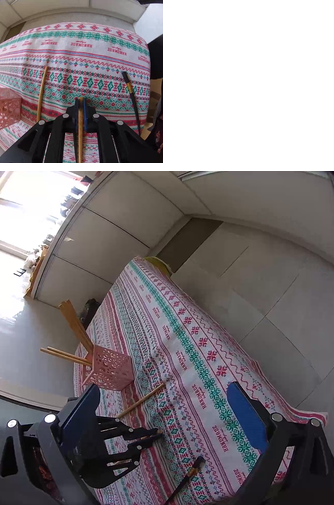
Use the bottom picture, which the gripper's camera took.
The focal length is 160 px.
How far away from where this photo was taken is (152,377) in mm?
301

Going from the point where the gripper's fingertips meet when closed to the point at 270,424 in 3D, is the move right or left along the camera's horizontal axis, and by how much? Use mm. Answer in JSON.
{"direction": "right", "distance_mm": 55}

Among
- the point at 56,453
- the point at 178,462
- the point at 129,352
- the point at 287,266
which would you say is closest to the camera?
the point at 56,453

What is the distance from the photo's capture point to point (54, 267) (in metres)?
0.854

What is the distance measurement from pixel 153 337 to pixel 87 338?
0.465ft

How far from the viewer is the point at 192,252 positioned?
85.7 centimetres

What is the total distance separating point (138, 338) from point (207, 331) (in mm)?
188

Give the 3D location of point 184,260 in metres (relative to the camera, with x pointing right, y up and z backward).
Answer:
(0.110, 0.473, -0.881)

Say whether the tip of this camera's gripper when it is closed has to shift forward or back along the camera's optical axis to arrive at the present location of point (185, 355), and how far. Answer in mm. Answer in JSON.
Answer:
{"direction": "forward", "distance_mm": 131}

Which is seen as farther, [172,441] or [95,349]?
[95,349]

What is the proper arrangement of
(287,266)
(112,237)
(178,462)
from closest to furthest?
(178,462) → (287,266) → (112,237)

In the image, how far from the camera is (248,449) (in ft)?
0.452

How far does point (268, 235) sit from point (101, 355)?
0.820m

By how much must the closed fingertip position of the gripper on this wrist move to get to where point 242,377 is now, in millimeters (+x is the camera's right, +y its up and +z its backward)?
(99, -11, -54)

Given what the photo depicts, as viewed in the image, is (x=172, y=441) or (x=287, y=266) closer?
(x=172, y=441)

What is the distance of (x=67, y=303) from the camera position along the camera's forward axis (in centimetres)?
26.7

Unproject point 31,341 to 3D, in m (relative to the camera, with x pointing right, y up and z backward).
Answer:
(-0.815, -0.016, -0.698)

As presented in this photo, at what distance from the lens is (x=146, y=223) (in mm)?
921

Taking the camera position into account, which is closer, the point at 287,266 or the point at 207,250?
the point at 287,266

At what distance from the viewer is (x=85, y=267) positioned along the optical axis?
96.5 cm

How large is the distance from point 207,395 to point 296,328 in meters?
0.404

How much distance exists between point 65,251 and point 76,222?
9.14 inches

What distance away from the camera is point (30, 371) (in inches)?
22.80

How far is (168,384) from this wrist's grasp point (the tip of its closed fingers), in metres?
0.146

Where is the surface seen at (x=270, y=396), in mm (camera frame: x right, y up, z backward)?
(128, -71, -156)

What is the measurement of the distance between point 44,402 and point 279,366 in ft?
2.801

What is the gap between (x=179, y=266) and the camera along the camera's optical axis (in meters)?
0.901
